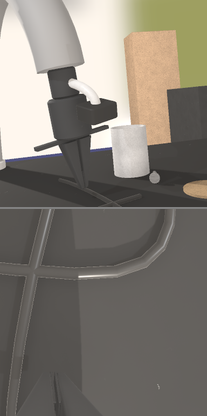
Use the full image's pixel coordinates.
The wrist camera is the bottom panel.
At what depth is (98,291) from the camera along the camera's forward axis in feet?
0.440

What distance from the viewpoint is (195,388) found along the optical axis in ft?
0.529

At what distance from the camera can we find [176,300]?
143mm

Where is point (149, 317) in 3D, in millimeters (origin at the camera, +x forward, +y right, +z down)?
(142, 29, 3)

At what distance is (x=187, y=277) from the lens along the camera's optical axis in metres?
0.141

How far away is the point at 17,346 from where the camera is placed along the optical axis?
12.8 cm

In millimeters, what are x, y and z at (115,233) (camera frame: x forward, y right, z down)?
(128, 8, -45)

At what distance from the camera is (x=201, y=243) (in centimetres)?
13.7

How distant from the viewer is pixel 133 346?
0.145 metres

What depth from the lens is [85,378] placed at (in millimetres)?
146

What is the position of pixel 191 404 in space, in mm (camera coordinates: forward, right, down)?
(165, 73, 69)

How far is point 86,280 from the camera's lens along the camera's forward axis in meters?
0.132
